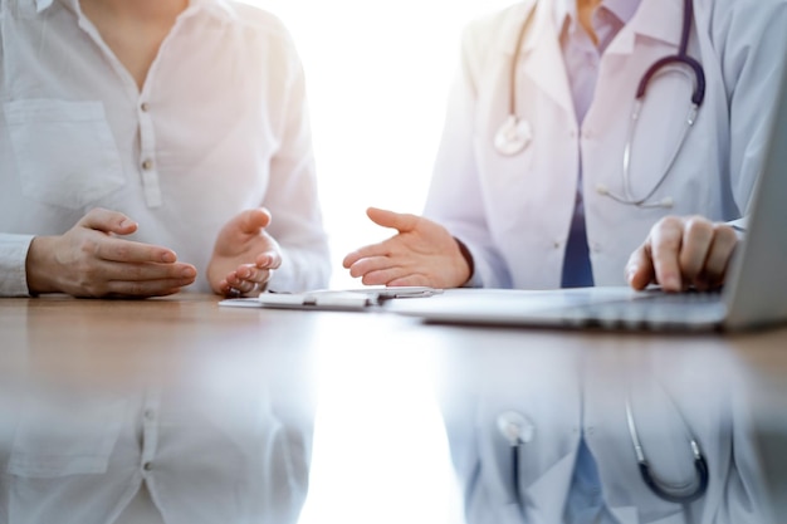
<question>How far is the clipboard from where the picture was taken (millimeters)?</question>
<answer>1118 mm</answer>
